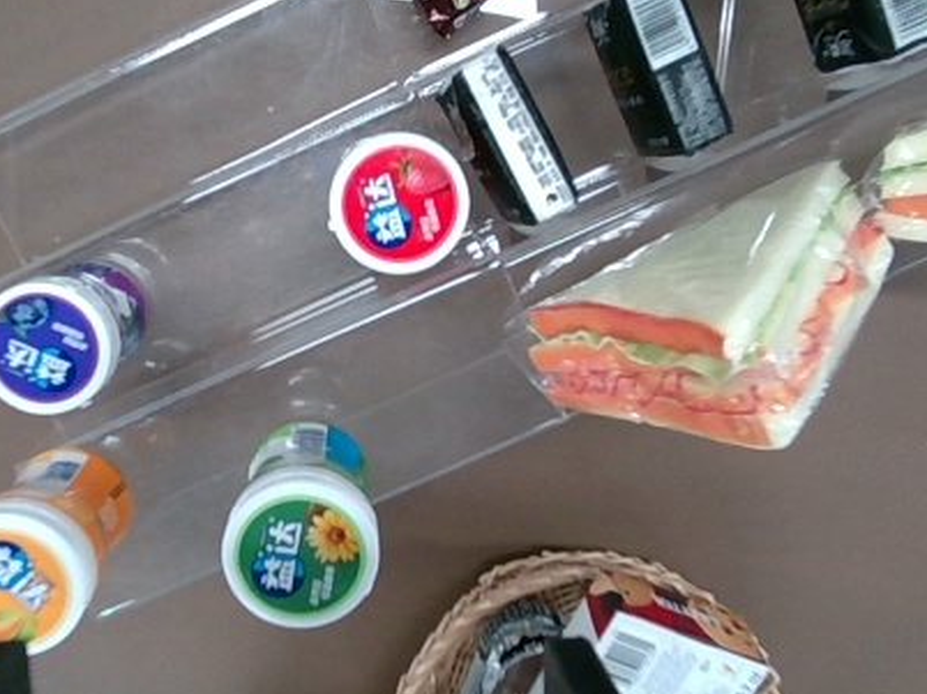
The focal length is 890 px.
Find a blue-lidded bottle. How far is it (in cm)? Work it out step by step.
Position in the image: (49, 342)
Opposite edges: (46, 277), (80, 407)
Size in pixels = √((80 - 46)² + (407 - 277)²) = 134 px
Physical size ≈ 5.4 cm
Depth = focal length × physical size / size in pixels = 890 × 5.4 / 134 = 35.9 cm
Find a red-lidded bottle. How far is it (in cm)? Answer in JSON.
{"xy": [404, 204], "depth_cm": 34.8}
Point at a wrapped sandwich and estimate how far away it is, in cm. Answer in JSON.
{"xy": [706, 323], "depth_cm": 27.4}
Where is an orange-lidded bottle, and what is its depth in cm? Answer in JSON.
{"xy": [14, 577], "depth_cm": 30.7}
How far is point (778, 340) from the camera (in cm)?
28.0
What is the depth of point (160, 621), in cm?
56.1
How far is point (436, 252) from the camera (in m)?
0.352
